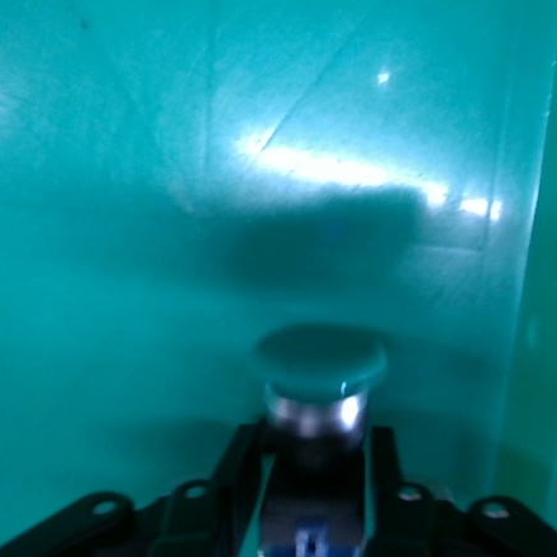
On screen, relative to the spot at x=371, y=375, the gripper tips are lower.
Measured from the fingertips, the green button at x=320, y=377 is 45 mm away.
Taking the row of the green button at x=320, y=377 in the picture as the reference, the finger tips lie below it.
